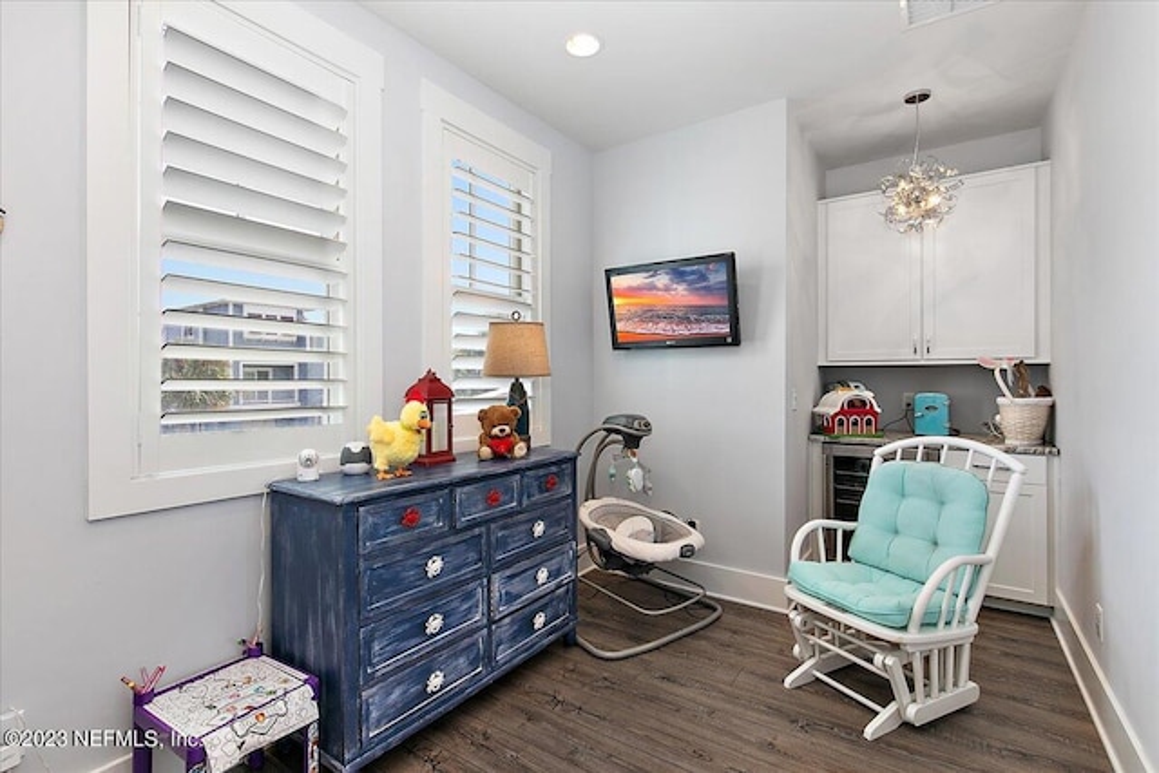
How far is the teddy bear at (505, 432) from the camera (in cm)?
254.7
